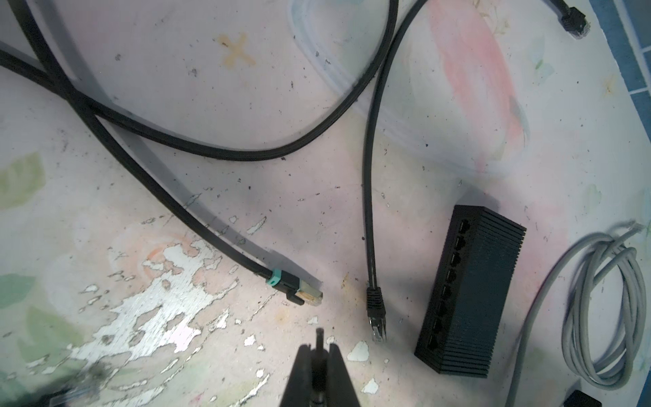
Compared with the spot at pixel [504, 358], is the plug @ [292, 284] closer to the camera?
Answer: Yes.
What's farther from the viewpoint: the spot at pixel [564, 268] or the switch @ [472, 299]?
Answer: The spot at pixel [564, 268].
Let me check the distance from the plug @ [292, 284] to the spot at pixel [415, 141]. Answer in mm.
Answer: 153 millimeters.
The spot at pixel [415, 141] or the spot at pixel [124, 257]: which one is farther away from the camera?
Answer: The spot at pixel [415, 141].
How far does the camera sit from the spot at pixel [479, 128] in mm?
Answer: 225 millimeters.
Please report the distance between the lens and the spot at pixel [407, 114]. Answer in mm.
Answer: 193 millimeters.
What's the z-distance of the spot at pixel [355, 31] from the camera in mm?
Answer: 170 millimeters.
